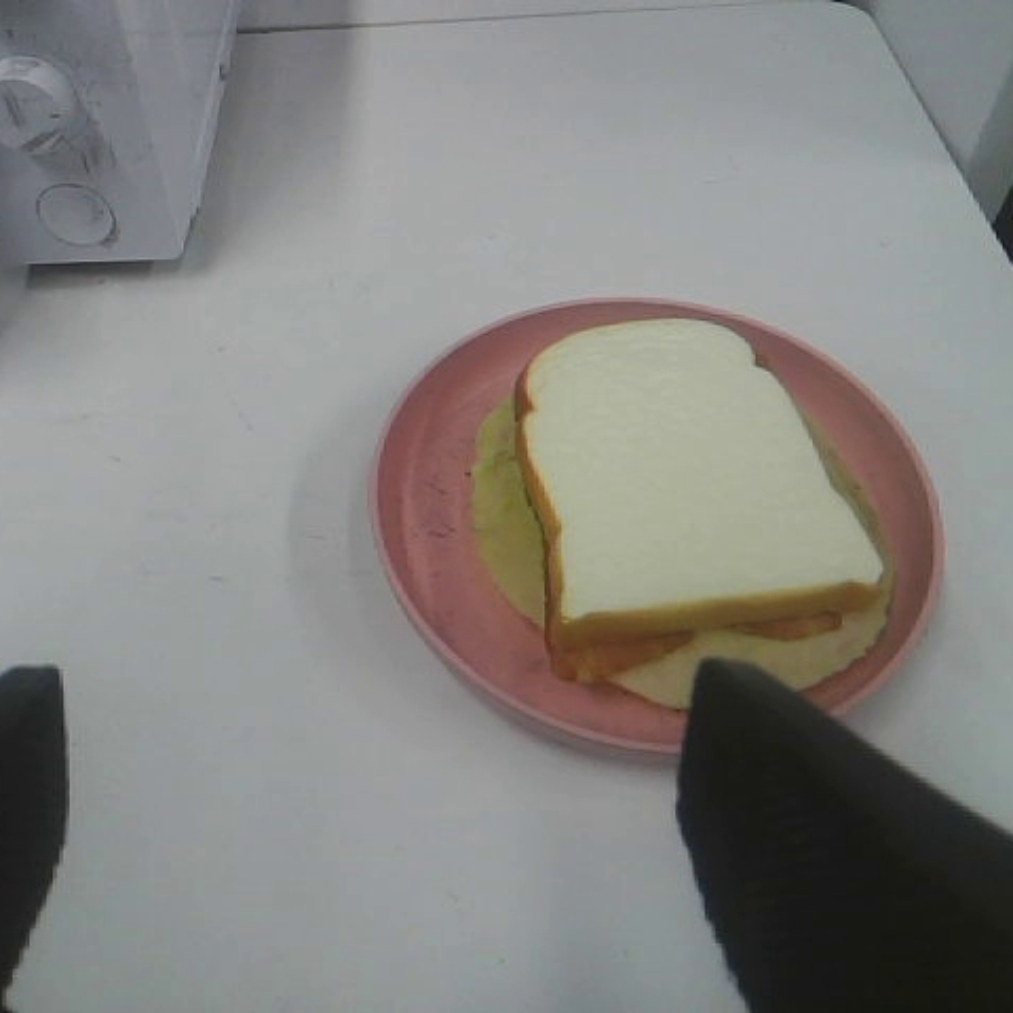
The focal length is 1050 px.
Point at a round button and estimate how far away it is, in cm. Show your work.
Location: (74, 212)
Opposite edges: (39, 215), (112, 215)
Apparent span = 112 - 39 = 73 px
True span ≈ 3.5 cm
Depth = focal length × true span / apparent span = 1050 × 3.5 / 73 = 50.3 cm
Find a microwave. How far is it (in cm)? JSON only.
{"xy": [51, 121], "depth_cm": 44.4}
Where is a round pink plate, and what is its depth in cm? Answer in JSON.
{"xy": [454, 606], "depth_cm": 38.7}
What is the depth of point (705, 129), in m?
0.590
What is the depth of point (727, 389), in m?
0.393
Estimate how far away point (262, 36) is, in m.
0.684
